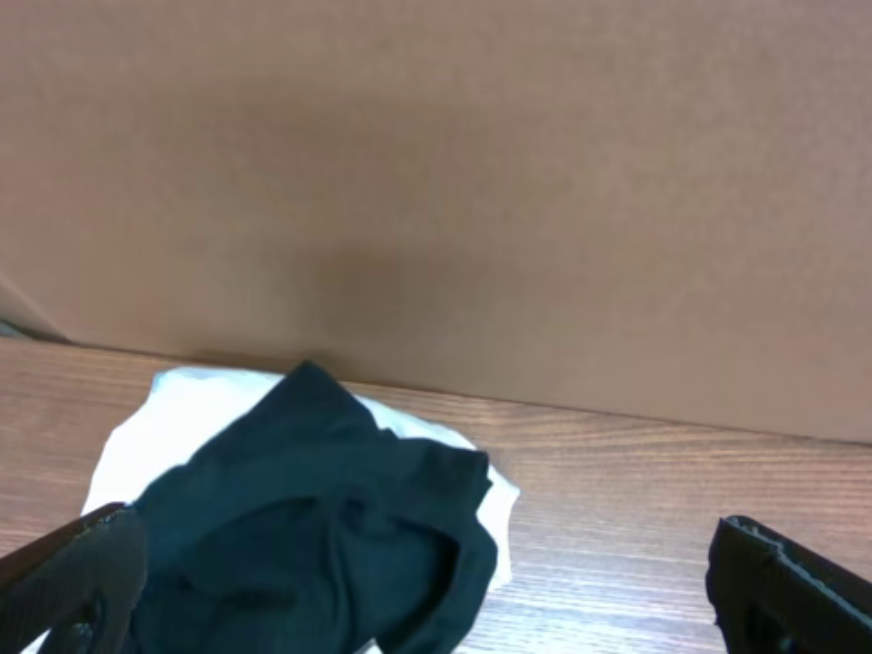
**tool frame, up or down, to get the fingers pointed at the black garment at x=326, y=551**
down

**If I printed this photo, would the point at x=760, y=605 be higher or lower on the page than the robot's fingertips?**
lower

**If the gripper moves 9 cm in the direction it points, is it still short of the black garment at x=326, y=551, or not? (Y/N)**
Y

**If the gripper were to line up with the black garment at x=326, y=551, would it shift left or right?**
left

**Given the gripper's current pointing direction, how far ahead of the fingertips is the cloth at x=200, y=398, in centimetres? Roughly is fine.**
27 cm

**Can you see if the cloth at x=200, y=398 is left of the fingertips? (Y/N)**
Y

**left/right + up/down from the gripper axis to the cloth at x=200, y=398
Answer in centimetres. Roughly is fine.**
left: 16 cm and down: 15 cm

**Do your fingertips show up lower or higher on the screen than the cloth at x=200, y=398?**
lower

